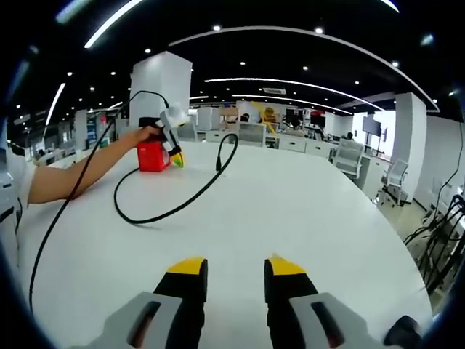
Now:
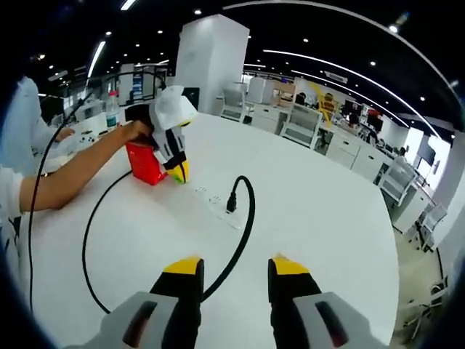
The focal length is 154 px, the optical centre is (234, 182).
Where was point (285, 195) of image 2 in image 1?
[248, 164]
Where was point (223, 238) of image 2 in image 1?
[219, 180]
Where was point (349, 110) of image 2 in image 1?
[291, 118]
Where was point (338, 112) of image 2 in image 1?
[282, 123]
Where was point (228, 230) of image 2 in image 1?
[220, 177]
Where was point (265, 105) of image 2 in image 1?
[215, 131]
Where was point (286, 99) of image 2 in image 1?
[232, 122]
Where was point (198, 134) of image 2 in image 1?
hidden
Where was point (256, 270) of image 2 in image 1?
[246, 187]
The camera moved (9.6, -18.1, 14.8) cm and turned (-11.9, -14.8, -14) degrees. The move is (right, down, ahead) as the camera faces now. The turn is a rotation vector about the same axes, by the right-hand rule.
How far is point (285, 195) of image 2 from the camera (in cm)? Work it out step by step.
In image 1: (248, 164)
Lens distortion: small
Corrected for the turn = (248, 164) rotated by (11.9, 14.8, 14) degrees = (300, 138)
Shift in y = 138 - 195 = -57 px
Pixels from centre = 138 - 182 = -44 px
Depth = (focal length · move down - pixels from centre · move ahead) / shift = (154 · (-18.1) - (-44) · 14.8) / (-57) = (-2787.4 - (-651.2)) / (-57) = -2136.2 / (-57) = 37.5 cm
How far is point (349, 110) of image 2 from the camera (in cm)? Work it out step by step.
In image 1: (291, 118)
Lens distortion: too large to triangulate
Depth ≈ 298.5 cm
